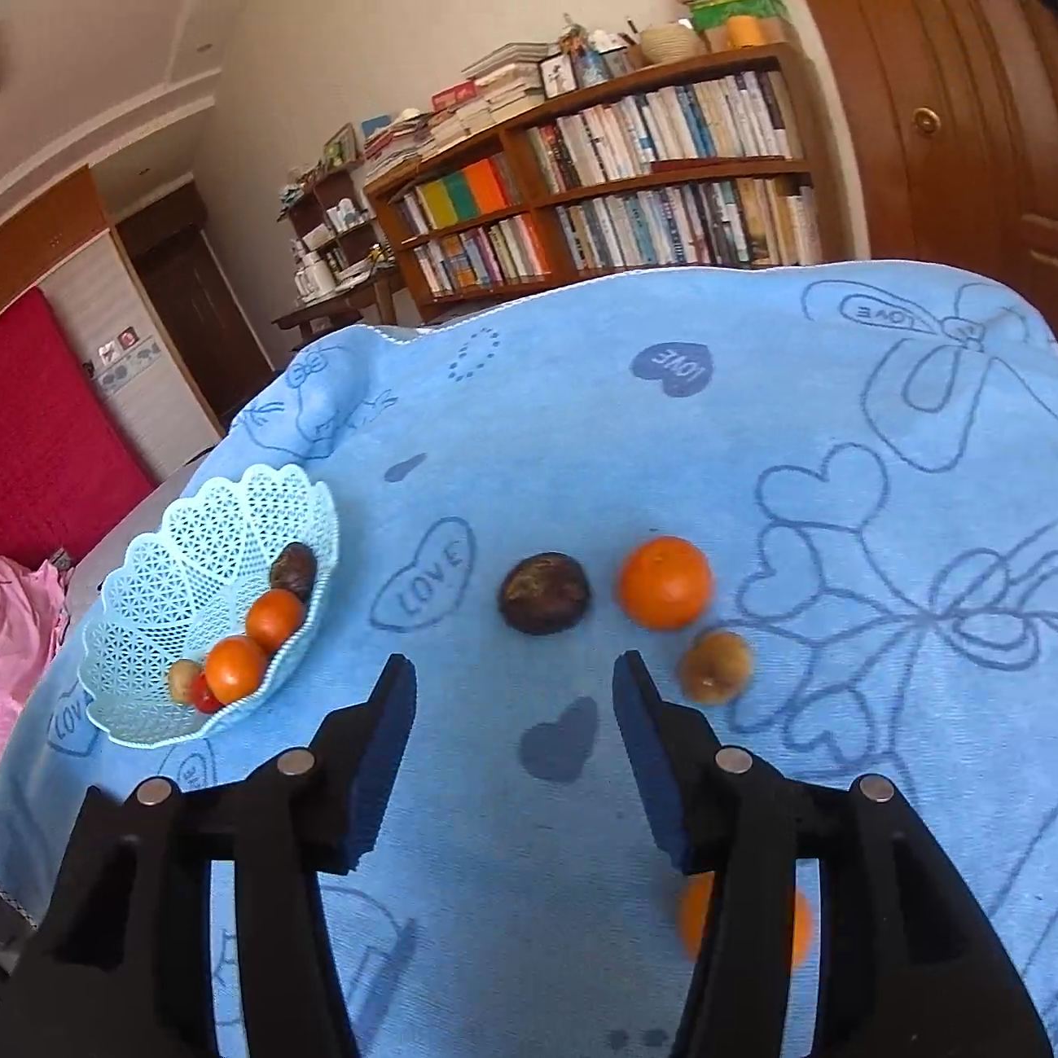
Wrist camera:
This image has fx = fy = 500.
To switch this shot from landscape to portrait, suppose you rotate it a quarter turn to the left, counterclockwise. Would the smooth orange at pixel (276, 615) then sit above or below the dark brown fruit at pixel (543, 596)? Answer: Below
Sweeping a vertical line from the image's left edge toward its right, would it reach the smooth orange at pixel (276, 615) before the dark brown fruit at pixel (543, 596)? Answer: Yes
